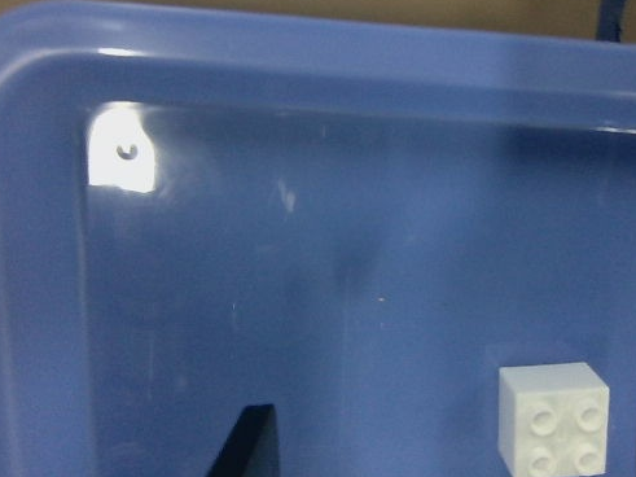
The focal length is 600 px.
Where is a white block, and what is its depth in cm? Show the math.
Location: (553, 408)
Endpoints: (499, 422), (606, 422)
Apparent span = 606 - 499 = 107 px
Physical span ≈ 3.6 cm
Depth = focal length × physical span / apparent span = 600 × 3.6 / 107 = 20.2 cm
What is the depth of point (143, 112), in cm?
18.1
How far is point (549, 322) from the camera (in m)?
0.21
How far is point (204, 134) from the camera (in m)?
0.18
